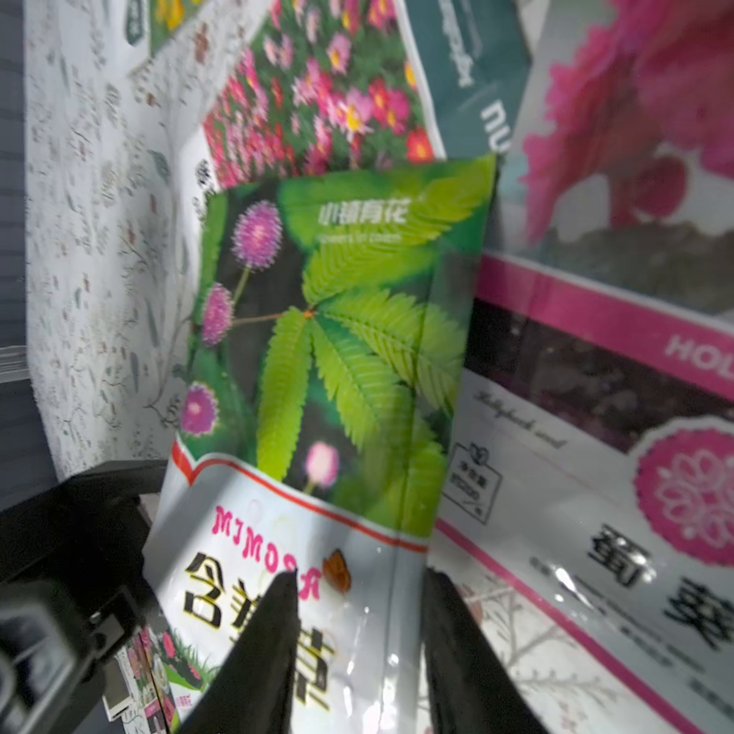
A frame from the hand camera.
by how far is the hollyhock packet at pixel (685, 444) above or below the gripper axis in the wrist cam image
Jog 4.0 cm up.

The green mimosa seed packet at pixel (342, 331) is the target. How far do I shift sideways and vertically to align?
Move 0.7 cm left and 4.8 cm up.

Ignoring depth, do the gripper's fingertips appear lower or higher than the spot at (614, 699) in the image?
The gripper's fingertips are higher in the image.

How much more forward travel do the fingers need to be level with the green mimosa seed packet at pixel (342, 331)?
Around 3.3 cm forward.

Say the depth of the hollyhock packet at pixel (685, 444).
7.7 cm from the camera.

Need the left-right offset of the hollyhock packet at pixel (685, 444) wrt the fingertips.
6.0 cm right, approximately.

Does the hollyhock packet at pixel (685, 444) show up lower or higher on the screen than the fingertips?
The hollyhock packet at pixel (685, 444) is higher in the frame.

